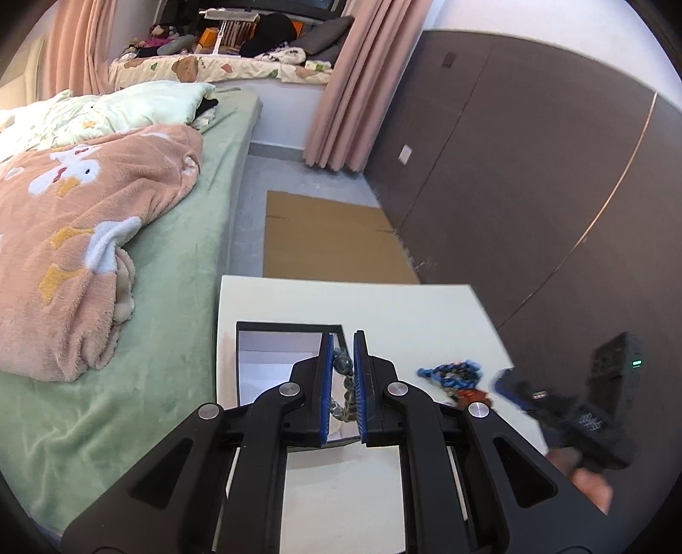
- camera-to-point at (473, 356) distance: 14.3 inches
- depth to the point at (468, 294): 18.5 inches
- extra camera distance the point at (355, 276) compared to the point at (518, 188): 15.2 inches
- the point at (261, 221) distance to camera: 45.4 inches
